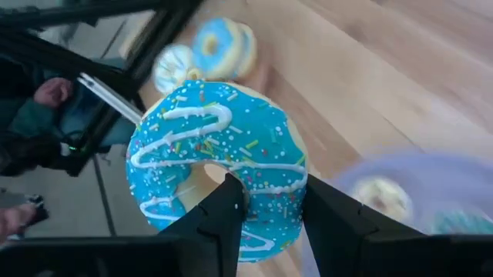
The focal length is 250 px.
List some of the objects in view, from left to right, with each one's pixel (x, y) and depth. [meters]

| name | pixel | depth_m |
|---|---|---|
| white frosted donut | [173, 65] | 0.366 |
| white frosted donut | [383, 195] | 0.223 |
| purple plate | [447, 193] | 0.209 |

